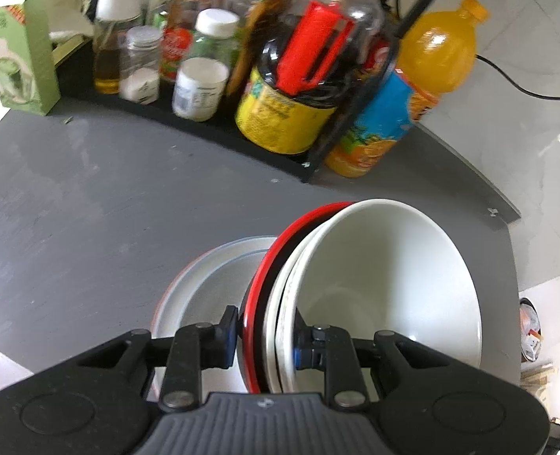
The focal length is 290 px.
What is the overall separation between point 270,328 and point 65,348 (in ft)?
0.678

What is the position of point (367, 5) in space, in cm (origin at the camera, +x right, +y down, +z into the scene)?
(8.4, -20.7, 20.5)

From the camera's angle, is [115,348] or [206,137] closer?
[115,348]

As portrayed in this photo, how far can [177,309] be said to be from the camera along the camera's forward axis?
0.207 meters

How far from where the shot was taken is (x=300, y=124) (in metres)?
0.302

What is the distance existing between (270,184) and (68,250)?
9.32 inches

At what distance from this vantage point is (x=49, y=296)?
7.93 inches

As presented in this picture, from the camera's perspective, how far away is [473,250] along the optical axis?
0.484m

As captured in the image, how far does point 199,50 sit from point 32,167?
231 millimetres

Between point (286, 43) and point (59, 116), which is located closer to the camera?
point (286, 43)

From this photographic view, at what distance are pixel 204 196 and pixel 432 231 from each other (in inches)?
8.94

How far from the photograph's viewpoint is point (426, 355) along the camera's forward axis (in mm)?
83

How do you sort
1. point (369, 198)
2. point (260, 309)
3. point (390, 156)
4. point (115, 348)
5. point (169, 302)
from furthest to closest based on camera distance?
1. point (390, 156)
2. point (369, 198)
3. point (169, 302)
4. point (260, 309)
5. point (115, 348)

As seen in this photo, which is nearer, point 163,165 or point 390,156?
point 163,165

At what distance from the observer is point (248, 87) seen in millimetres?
302

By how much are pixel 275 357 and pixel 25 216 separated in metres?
0.288

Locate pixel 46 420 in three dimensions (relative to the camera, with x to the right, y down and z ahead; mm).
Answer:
(-51, 42, 38)

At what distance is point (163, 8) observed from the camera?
25.3cm

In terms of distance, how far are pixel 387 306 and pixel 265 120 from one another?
0.224m

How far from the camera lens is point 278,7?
0.259 meters

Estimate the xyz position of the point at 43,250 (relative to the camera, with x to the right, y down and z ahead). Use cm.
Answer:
(-22.8, 1.9, 21.4)

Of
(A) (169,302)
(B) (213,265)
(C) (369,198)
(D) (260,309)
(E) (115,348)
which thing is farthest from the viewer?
(C) (369,198)

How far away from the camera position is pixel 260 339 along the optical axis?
0.399 feet
